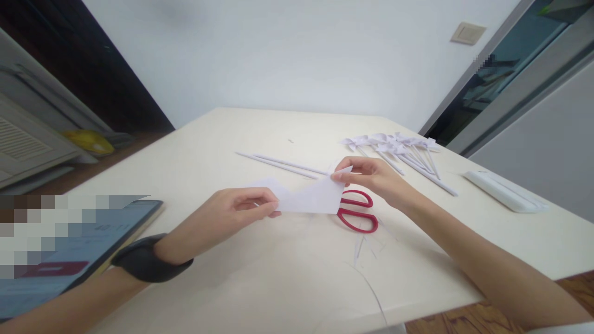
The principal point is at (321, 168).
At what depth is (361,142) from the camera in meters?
0.52

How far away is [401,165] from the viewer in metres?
0.43

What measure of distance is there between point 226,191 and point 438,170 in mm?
517

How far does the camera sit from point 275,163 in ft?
1.20

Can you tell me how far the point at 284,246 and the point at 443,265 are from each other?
223 millimetres

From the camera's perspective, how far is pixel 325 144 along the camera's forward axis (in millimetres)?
493

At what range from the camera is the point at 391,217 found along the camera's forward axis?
26.6cm

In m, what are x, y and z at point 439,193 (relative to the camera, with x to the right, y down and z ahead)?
(0.276, 0.078, 0.343)

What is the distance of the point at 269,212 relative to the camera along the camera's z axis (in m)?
0.16

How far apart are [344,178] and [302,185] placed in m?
0.14

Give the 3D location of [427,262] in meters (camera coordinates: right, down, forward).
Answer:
(0.146, 0.174, 0.204)

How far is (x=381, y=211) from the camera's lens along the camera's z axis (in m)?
0.28

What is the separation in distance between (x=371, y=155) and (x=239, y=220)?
424 millimetres

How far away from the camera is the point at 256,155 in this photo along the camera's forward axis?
1.286 feet

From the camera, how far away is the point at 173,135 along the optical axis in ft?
1.50

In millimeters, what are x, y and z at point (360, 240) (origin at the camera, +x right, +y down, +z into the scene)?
(59, 147, 224)

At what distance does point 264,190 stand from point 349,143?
1.281 feet
